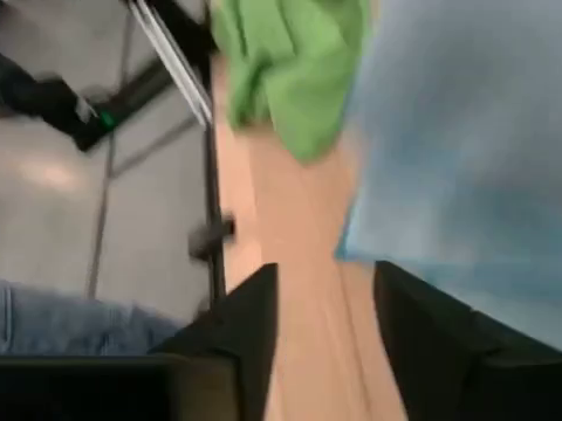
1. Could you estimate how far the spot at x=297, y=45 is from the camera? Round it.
37 cm
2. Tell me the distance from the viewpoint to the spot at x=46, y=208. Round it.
266 cm
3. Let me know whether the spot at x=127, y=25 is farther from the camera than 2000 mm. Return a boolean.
True
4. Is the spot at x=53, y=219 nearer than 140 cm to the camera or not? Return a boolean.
False
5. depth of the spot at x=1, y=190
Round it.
334 cm
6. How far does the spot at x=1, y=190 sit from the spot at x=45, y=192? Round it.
92 cm
